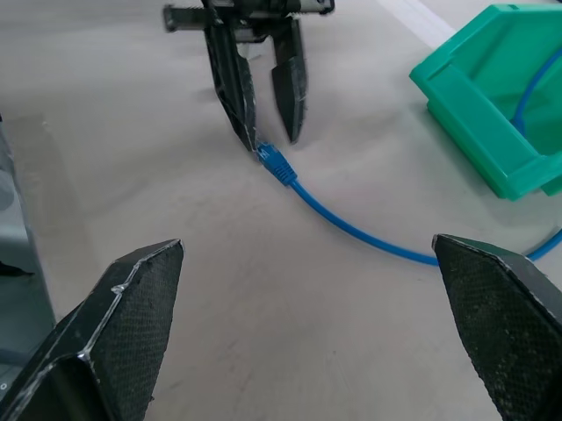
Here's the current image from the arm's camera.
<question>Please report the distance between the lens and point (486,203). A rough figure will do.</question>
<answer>23 cm</answer>
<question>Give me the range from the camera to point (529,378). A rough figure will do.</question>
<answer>6 cm</answer>
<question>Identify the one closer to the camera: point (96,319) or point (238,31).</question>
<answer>point (96,319)</answer>
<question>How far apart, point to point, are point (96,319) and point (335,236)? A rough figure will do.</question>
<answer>15 cm</answer>
